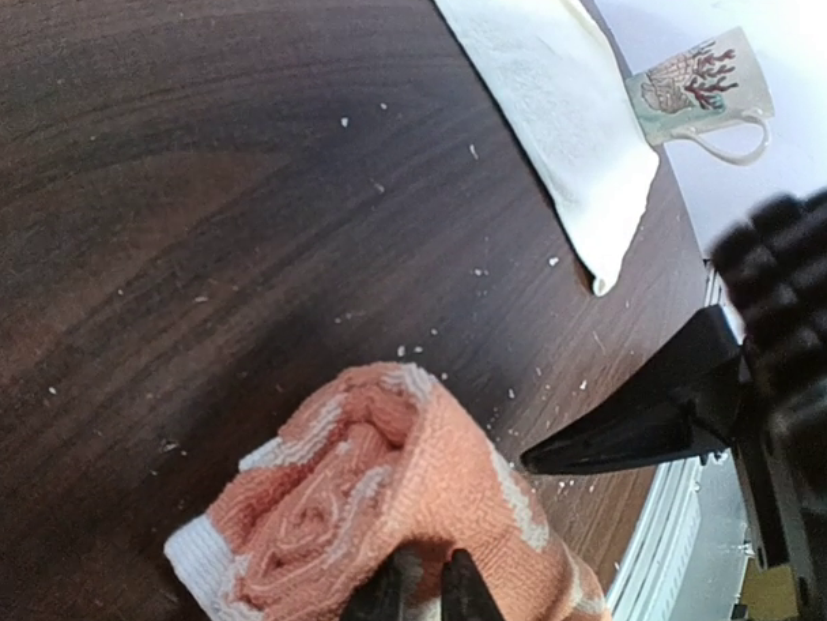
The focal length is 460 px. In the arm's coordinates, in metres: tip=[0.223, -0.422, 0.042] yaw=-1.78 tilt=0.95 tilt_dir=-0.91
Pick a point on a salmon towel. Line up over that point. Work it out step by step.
Salmon towel: pixel (380, 467)
Where the gripper would land: (421, 568)
Gap right in the image ≈ -0.015 m
Gap up in the image ≈ 0.024 m
Image right, in the arm's axes = (cos(yaw), sin(yaw)) = (cos(-1.78), sin(-1.78)) = (-0.208, -0.978)
Image up, in the arm's axes = (-sin(yaw), cos(yaw)) = (0.978, -0.208)
Move = gap right · image right + gap up · image up = -0.015 · (-0.208, -0.978) + 0.024 · (0.978, -0.208) = (0.027, 0.010) m
Target = tip + move = (0.223, -0.422) + (0.027, 0.010) = (0.250, -0.412) m
Distance to move = √(0.027² + 0.010²) = 0.029 m
Lined up to begin with (within 0.02 m)? 0.029 ≥ 0.02, so no
